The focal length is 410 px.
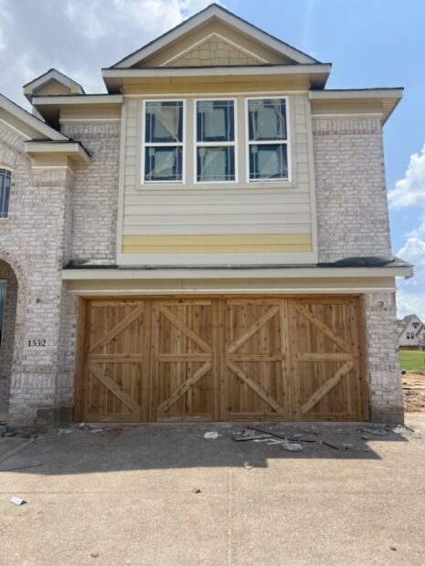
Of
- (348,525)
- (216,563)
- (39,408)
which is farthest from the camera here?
(39,408)

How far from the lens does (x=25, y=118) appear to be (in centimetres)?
822

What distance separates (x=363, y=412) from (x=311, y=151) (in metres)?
5.39

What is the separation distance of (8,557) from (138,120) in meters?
7.92

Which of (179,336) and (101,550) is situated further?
(179,336)

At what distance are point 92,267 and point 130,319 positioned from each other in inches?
51.4

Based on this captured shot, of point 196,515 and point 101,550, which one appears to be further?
point 196,515

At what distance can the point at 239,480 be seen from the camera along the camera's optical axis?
4992 mm

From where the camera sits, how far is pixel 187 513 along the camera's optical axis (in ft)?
13.5

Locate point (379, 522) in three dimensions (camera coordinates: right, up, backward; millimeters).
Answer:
(1613, -2314, -3920)

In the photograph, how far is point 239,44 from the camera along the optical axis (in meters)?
9.06

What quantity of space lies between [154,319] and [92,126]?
4450mm

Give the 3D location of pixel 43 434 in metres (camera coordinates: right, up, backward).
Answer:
(-3.03, -2.71, -7.29)

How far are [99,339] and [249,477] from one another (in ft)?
14.6

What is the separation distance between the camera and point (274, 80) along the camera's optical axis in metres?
8.67

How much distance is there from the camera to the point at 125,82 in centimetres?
870

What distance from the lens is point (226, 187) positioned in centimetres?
844

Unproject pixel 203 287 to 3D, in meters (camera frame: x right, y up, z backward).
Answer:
(-0.18, -0.08, -8.09)

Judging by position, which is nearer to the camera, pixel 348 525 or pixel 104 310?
pixel 348 525

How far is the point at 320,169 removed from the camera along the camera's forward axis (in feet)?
28.1

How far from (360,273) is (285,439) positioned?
340 cm

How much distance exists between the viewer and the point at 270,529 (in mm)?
3799

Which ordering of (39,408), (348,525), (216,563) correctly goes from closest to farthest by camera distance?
(216,563) → (348,525) → (39,408)
